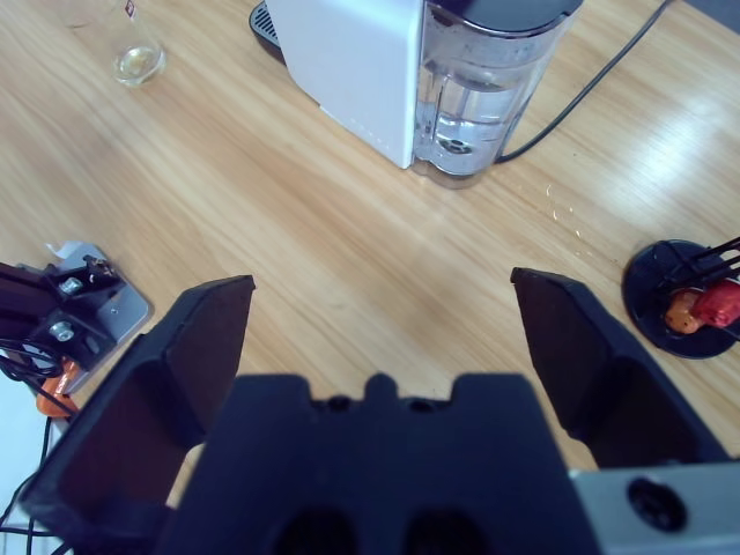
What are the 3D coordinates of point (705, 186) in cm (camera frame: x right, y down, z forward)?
(33.2, -10.9, 34.1)

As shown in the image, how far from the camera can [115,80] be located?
40.6 centimetres

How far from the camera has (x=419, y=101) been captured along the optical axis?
277 millimetres

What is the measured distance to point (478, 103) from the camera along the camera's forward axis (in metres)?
0.249

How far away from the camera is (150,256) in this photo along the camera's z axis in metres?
0.344

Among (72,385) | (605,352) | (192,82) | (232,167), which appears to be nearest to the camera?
(605,352)

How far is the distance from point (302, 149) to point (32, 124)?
0.337 m

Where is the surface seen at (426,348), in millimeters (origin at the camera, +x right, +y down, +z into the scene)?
(42, 50, 311)

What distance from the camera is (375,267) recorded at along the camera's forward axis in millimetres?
333

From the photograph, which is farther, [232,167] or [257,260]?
[232,167]

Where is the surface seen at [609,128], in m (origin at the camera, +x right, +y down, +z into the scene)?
(0.245, -0.176, 0.362)

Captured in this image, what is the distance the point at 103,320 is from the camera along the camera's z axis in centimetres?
32.1

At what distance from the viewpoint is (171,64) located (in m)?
0.408

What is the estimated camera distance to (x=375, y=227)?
34.4 centimetres

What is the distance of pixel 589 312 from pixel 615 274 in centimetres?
29.6

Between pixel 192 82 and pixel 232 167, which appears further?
pixel 192 82

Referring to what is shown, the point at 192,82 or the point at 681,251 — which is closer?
the point at 681,251

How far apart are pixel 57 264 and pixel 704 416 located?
2.062 feet

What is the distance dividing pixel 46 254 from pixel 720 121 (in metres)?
0.734

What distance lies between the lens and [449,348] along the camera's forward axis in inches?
12.23

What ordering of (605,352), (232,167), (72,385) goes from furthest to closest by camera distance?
(232,167) > (72,385) > (605,352)

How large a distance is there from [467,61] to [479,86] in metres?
0.022

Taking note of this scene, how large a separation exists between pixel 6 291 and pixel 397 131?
1.103ft
